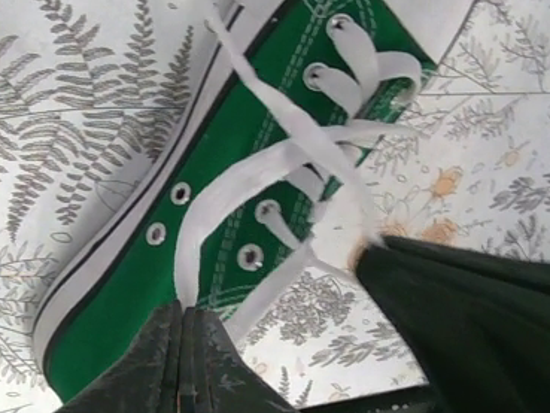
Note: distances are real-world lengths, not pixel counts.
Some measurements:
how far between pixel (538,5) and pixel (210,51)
~0.181 metres.
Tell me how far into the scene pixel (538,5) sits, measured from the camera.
~0.342 metres.
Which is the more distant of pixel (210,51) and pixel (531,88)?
Pixel (531,88).
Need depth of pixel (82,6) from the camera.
~0.225 metres.
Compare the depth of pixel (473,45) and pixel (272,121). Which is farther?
Pixel (473,45).
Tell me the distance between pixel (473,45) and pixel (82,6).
~0.196 metres.
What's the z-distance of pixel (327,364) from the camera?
~0.392 metres.
